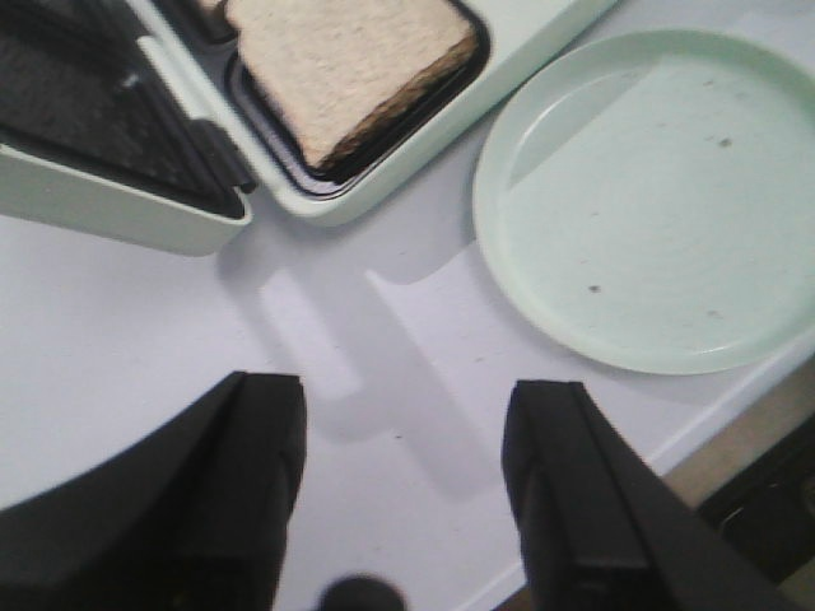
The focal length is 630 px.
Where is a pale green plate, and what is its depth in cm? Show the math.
Position in the image: (643, 196)
Endpoints: (644, 32), (644, 371)
Size in the image = 371 - 32 = 339 px
Real size: about 18.3 cm
Distance = focal length * real size / size in the image = 630 * 18.3 / 339 = 34.0 cm
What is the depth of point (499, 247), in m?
0.349
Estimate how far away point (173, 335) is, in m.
0.413
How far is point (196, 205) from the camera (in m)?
0.269
